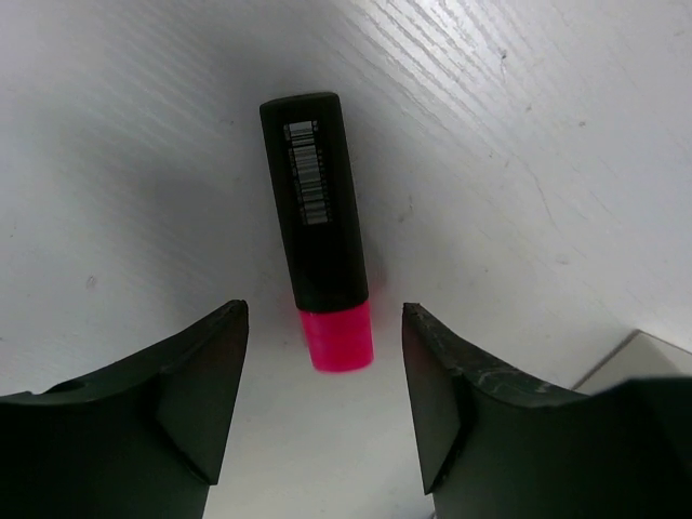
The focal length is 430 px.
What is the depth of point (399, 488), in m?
0.250
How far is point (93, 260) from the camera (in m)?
0.159
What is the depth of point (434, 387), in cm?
9.7
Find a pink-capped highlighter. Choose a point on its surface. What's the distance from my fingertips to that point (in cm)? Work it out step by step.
Where the fingertips would meet: at (322, 311), depth ≈ 14.9 cm
Pink-capped highlighter: at (301, 124), depth ≈ 12.5 cm
Forward = object depth - fingertip depth = 12.5 - 14.9 = -2.4 cm
Right of the fingertips ≈ -0.6 cm
Down from the fingertips ≈ -5.8 cm
Distance = √(forward² + right² + down²) = √((-2.4)² + (-0.6)² + (-5.8)²) = 6.3 cm
